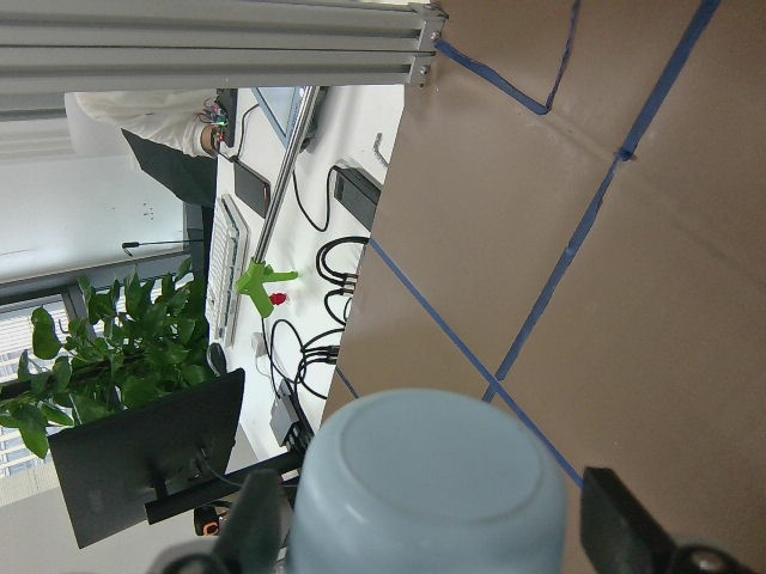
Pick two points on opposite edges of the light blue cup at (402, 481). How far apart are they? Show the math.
True size ≈ 5.7 cm
Edges: (301, 481), (561, 481)
Size in the image = 561 - 301 = 260 px
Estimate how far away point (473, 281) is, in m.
0.537
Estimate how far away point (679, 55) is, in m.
0.339
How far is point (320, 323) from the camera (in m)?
1.009
